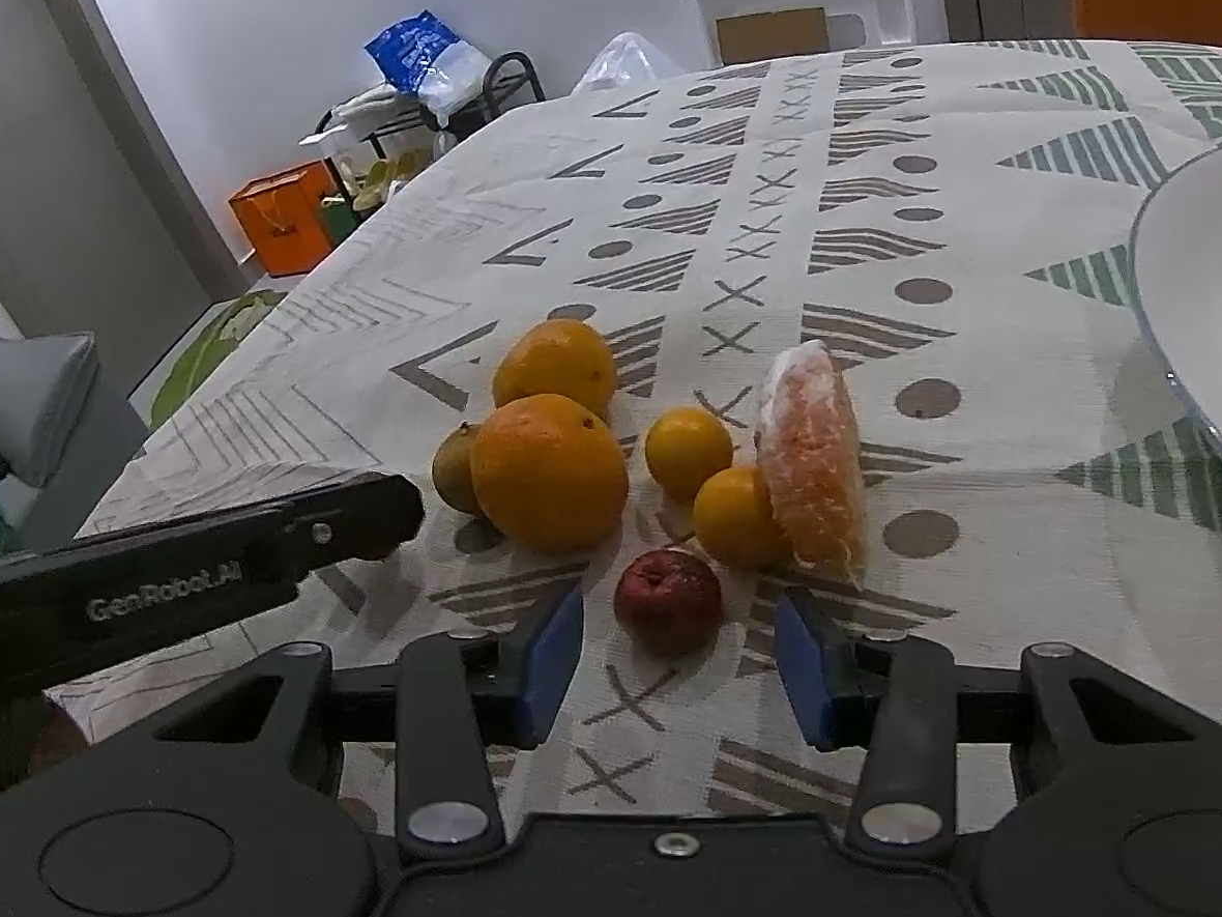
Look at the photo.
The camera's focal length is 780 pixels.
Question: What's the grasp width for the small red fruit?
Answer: 2.5 centimetres

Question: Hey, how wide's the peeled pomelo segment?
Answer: That'd be about 2.2 centimetres.

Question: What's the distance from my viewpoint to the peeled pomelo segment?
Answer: 17.1 centimetres.

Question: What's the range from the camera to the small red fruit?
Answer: The small red fruit sits about 16.8 centimetres away.

